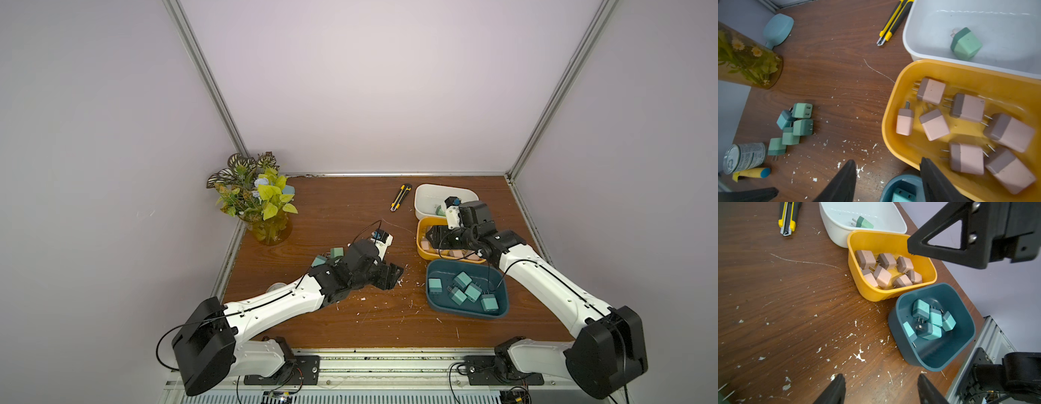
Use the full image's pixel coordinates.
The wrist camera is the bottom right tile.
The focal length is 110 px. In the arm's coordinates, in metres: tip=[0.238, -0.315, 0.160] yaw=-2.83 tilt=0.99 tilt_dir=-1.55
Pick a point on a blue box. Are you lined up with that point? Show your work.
Blue box: pixel (901, 350)
Spot straight below the gripper: (849, 374)
Offset right in the image ≈ 0.108 m
Offset up in the image ≈ 0.043 m
Image right, in the arm's axes = (cos(yaw), sin(yaw)) = (cos(-2.83), sin(-2.83)) = (-0.952, -0.307)
Image up, in the arm's axes = (-sin(yaw), cos(yaw)) = (0.307, -0.952)
Move = offset right · image right + offset up · image up = 0.108 · (-0.952, -0.307) + 0.043 · (0.307, -0.952) = (-0.090, -0.074) m
Goal = tip + move = (0.238, -0.315) + (-0.090, -0.074) = (0.148, -0.389) m
Length of the move = √((-0.090)² + (-0.074)²) = 0.117 m
Lined up (within 0.02 m)? 0.117 ≥ 0.02, so no
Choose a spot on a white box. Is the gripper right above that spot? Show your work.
White box: pixel (837, 233)
Spot straight below the gripper: (849, 374)
Offset right in the image ≈ -0.071 m
Offset up in the image ≈ 0.283 m
Image right, in the arm's axes = (cos(yaw), sin(yaw)) = (cos(-2.83), sin(-2.83)) = (-0.952, -0.307)
Image up, in the arm's axes = (-sin(yaw), cos(yaw)) = (0.307, -0.952)
Move = offset right · image right + offset up · image up = -0.071 · (-0.952, -0.307) + 0.283 · (0.307, -0.952) = (0.154, -0.248) m
Goal = tip + move = (0.238, -0.315) + (0.154, -0.248) = (0.392, -0.563) m
Length of the move = √(0.154² + (-0.248)²) = 0.292 m
Lined up (within 0.02 m)? 0.292 ≥ 0.02, so no
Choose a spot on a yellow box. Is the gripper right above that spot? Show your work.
Yellow box: pixel (870, 292)
Spot straight below the gripper: (849, 374)
Offset right in the image ≈ 0.019 m
Offset up in the image ≈ 0.147 m
Image right, in the arm's axes = (cos(yaw), sin(yaw)) = (cos(-2.83), sin(-2.83)) = (-0.952, -0.307)
Image up, in the arm's axes = (-sin(yaw), cos(yaw)) = (0.307, -0.952)
Move = offset right · image right + offset up · image up = 0.019 · (-0.952, -0.307) + 0.147 · (0.307, -0.952) = (0.027, -0.146) m
Goal = tip + move = (0.238, -0.315) + (0.027, -0.146) = (0.265, -0.461) m
Length of the move = √(0.027² + (-0.146)²) = 0.148 m
Lined up (within 0.02 m)? 0.148 ≥ 0.02, so no
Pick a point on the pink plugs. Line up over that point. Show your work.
Pink plugs: pixel (882, 279)
Spot straight below the gripper: (849, 374)
Offset right in the image ≈ 0.055 m
Offset up in the image ≈ 0.204 m
Image right, in the arm's axes = (cos(yaw), sin(yaw)) = (cos(-2.83), sin(-2.83)) = (-0.952, -0.307)
Image up, in the arm's axes = (-sin(yaw), cos(yaw)) = (0.307, -0.952)
Move = offset right · image right + offset up · image up = 0.055 · (-0.952, -0.307) + 0.204 · (0.307, -0.952) = (0.010, -0.211) m
Goal = tip + move = (0.238, -0.315) + (0.010, -0.211) = (0.248, -0.526) m
Length of the move = √(0.010² + (-0.211)²) = 0.211 m
Lined up to begin with (within 0.02 m)? 0.211 ≥ 0.02, so no
